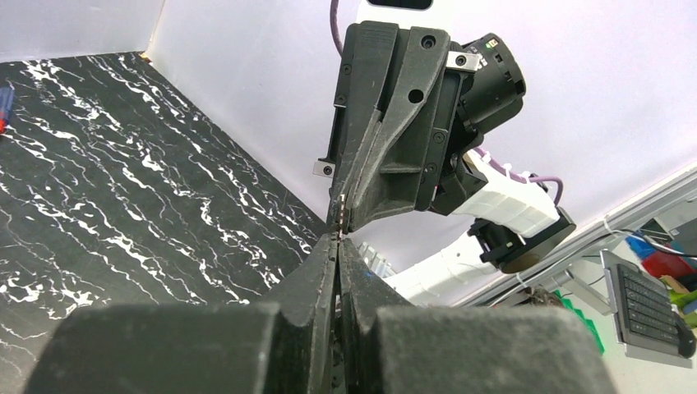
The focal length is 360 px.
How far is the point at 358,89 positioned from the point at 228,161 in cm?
69.2

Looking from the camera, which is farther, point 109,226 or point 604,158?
point 604,158

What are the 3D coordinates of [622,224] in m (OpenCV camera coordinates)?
(0.560, 0.048, 0.700)

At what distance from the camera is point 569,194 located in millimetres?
727

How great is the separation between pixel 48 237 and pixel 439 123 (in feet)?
1.81

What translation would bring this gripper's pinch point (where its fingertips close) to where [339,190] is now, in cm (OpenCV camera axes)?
(0.1, -2.2, 0.0)

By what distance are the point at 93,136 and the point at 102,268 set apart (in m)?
0.27

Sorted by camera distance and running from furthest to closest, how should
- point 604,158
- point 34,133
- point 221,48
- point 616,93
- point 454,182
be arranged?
point 221,48, point 604,158, point 616,93, point 34,133, point 454,182

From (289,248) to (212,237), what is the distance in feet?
0.56

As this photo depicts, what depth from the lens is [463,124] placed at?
282mm

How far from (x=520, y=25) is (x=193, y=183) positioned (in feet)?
2.25

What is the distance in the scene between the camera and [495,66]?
10.14 inches

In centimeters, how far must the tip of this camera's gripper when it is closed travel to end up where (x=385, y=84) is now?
9.3

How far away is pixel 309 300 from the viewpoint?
0.264ft

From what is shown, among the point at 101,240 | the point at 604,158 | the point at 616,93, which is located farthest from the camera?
the point at 604,158

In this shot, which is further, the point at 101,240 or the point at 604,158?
the point at 604,158

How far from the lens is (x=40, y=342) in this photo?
0.41 m

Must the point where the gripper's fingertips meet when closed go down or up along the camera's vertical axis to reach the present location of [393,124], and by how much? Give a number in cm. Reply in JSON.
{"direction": "up", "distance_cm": 5.4}

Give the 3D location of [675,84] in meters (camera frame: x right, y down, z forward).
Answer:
(0.568, -0.198, 0.599)

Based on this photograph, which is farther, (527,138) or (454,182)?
(527,138)

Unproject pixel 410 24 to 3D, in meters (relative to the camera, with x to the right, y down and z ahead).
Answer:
(0.039, -0.100, 0.199)

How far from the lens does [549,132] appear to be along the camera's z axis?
68.9cm

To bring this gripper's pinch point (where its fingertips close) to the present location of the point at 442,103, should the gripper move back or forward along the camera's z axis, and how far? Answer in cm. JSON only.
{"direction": "forward", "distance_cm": 6.0}

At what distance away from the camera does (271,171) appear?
900 mm

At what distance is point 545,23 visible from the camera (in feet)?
2.03

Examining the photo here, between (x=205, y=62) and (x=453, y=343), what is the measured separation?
952 millimetres

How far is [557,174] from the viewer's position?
71.7 centimetres
